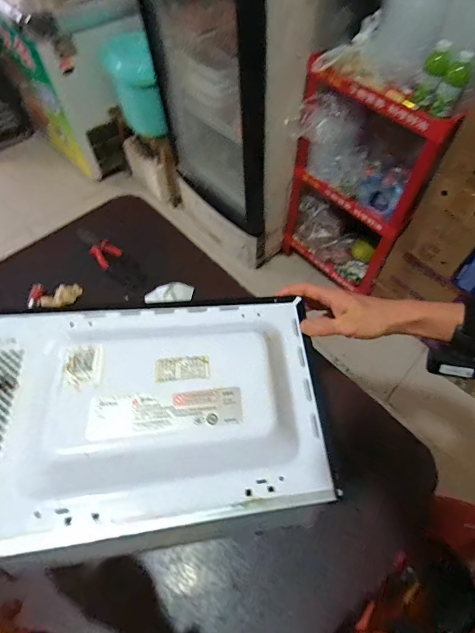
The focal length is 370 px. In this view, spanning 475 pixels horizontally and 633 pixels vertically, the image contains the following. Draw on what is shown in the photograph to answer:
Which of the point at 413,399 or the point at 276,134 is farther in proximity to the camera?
the point at 413,399

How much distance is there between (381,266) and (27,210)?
6.446 feet

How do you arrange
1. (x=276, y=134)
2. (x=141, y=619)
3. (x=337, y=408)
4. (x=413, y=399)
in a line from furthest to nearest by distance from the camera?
(x=413, y=399) > (x=276, y=134) > (x=337, y=408) > (x=141, y=619)

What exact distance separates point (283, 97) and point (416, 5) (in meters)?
0.425

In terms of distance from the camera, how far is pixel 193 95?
133.4 cm

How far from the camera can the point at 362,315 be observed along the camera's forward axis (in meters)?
0.444

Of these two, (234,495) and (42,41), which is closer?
(234,495)

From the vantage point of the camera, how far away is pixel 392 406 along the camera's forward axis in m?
1.409

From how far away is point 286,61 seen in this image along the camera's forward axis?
0.986 meters

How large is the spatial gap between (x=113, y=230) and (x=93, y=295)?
16.1 cm

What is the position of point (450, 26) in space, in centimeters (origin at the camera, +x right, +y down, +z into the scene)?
(52.9, -71.9, 79.1)

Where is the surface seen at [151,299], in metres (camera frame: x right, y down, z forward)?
(-0.173, -0.041, 0.786)

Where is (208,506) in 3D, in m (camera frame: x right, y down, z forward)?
(-0.025, 0.176, 0.383)

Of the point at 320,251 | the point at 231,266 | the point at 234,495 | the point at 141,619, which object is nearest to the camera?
the point at 234,495

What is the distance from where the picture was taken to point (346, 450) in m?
0.701

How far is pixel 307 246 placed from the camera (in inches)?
62.75

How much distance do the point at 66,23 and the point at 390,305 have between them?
5.904 feet

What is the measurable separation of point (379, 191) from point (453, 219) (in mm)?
256

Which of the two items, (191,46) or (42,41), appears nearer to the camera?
(191,46)

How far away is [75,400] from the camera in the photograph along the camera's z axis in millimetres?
386

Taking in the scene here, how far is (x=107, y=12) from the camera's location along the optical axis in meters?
1.408

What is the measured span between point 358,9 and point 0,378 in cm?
118.6

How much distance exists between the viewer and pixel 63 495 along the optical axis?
1.236ft
